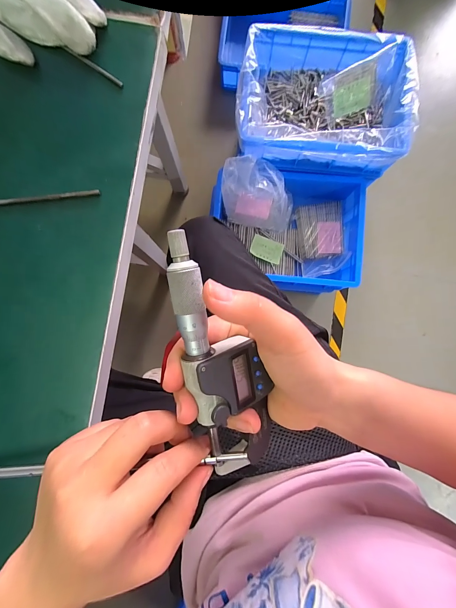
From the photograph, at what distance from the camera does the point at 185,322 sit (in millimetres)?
154

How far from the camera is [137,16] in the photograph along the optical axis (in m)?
0.224

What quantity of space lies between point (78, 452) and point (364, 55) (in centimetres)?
94.6

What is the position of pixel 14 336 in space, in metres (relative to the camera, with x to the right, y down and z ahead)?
(-0.166, 0.025, 0.216)

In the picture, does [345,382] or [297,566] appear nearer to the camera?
[345,382]

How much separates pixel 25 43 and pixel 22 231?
0.470ft

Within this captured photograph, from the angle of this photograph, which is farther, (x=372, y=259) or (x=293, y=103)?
(x=372, y=259)

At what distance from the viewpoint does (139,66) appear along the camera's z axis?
0.219 meters

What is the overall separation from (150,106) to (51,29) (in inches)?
3.28

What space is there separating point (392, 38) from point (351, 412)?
2.877 feet

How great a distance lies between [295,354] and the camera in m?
0.151

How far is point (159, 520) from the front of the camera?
16.1 centimetres

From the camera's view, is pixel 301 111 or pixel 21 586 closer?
pixel 21 586

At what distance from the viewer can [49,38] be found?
213 millimetres

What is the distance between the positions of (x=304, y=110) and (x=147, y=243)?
1.759ft

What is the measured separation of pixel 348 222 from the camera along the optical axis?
78.3 cm

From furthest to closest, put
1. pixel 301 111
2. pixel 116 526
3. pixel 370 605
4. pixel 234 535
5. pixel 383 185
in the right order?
pixel 383 185, pixel 301 111, pixel 234 535, pixel 370 605, pixel 116 526

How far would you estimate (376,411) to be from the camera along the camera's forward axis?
17.6 cm

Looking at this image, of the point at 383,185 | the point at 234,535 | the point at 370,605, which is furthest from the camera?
the point at 383,185

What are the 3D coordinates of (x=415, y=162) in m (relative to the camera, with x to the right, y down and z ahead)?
(0.602, -0.453, 0.893)

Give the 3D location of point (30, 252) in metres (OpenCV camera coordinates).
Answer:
(-0.156, -0.041, 0.220)

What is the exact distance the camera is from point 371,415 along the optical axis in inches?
6.95

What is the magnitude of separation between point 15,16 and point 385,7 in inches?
47.62
